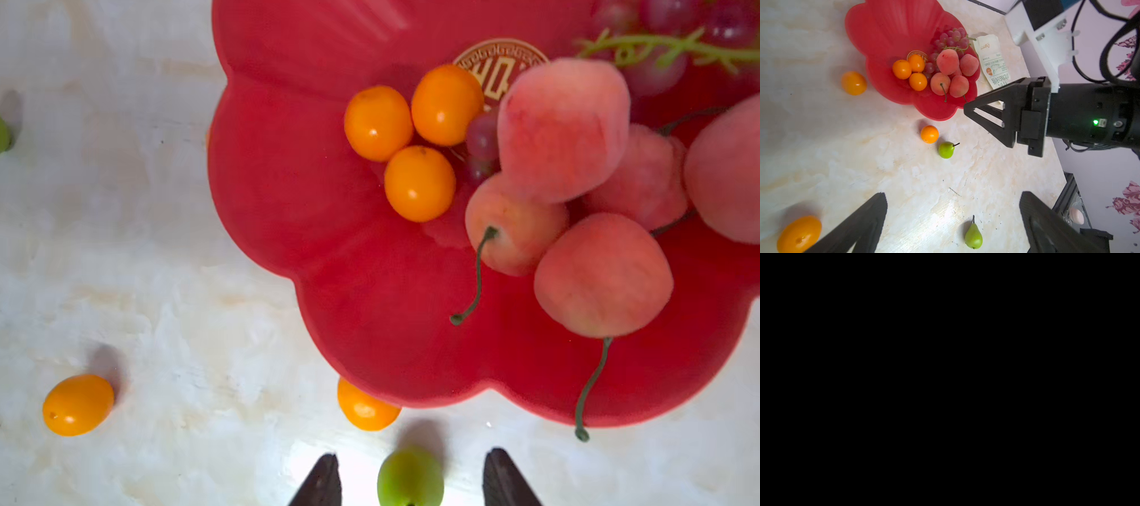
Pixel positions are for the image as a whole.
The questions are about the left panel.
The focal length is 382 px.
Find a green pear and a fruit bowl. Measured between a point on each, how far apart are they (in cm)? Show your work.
Green pear: pixel (409, 487), depth ~ 16.8 cm
Fruit bowl: pixel (294, 195), depth ~ 17.9 cm
Difference across the image ~ 13.4 cm
Depth difference = 17.9 - 16.8 = 1.1 cm
Distance = sqrt(difference across the image**2 + depth difference**2) = sqrt(13.4**2 + 1.1**2) = 13.4 cm
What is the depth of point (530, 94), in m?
0.116
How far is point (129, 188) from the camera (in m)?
0.243
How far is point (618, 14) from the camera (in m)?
0.135
